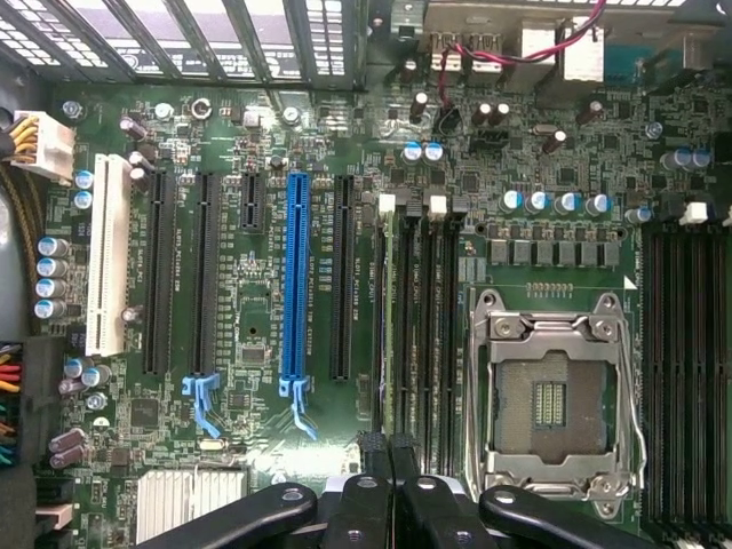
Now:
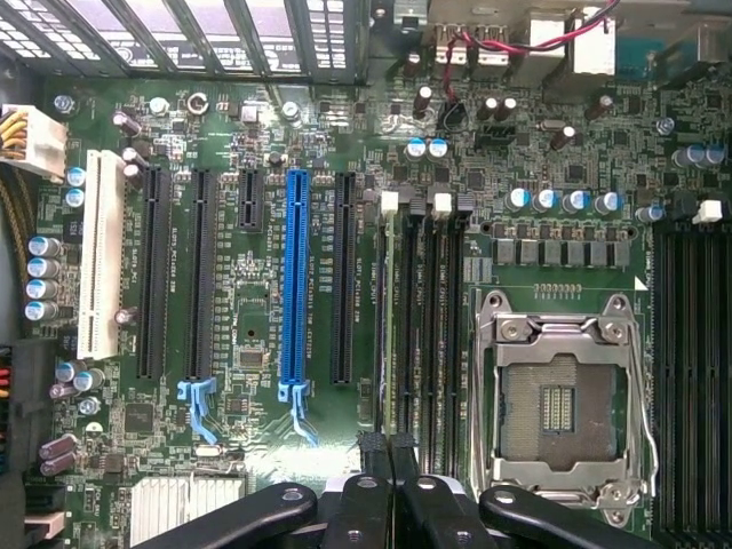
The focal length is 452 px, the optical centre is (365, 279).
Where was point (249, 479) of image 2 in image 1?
[251, 472]
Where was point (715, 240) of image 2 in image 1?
[701, 241]
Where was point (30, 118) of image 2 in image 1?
[40, 123]
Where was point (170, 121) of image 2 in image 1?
[175, 126]
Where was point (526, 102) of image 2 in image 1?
[519, 107]
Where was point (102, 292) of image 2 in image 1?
[109, 291]
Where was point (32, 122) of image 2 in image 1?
[42, 128]
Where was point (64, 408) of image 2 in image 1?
[72, 404]
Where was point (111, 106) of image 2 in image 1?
[118, 112]
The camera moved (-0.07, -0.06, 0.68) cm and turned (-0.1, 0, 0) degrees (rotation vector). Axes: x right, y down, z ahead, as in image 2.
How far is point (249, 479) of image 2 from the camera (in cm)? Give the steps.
Match in image 1: (251, 472)
Lens distortion: small
Without the rotation = (251, 472) rotated by (0.1, 0, 0) degrees = (251, 471)
Parallax in y = 471 - 479 = -8 px, too small to triangulate
Depth ≈ 19.4 cm
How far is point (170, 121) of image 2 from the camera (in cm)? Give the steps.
Match in image 1: (175, 126)
Lens distortion: small
Without the rotation = (175, 126) rotated by (0.1, 0, 0) degrees = (175, 125)
Parallax in x = 175 - 170 = 5 px, too small to triangulate
Depth ≈ 19.9 cm
